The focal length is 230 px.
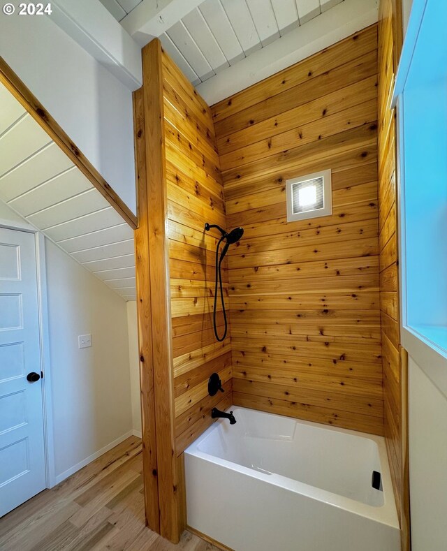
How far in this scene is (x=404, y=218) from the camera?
2.59ft

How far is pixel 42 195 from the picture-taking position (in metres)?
1.46

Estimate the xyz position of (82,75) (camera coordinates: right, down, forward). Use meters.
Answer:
(-0.74, -1.04, 1.19)

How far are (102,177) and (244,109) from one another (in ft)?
3.98

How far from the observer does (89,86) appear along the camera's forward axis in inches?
48.0

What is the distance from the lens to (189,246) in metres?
1.58

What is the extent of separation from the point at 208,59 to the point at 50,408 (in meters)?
2.86

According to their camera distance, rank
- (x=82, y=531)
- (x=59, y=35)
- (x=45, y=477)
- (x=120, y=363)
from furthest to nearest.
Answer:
(x=120, y=363) > (x=45, y=477) > (x=82, y=531) > (x=59, y=35)

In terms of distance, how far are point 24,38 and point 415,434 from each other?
2.14 metres

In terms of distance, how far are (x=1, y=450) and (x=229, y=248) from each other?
2180 millimetres

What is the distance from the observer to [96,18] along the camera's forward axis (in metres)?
1.17

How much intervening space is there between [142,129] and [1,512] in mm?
2708

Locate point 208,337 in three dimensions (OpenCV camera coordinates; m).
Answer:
(-0.11, 0.47, 1.71)

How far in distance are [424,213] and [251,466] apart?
1.96 metres

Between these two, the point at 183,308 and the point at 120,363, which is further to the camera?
the point at 120,363

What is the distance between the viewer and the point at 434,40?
62 cm

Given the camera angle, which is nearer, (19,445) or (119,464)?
(19,445)

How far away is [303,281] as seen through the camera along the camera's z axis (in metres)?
1.69

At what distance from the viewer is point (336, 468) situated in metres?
1.53

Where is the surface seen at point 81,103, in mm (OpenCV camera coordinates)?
(-739, -897, 1187)

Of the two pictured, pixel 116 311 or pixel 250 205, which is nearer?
pixel 250 205

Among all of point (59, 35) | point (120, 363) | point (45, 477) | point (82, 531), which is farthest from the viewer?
point (120, 363)

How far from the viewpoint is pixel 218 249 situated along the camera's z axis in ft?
6.23
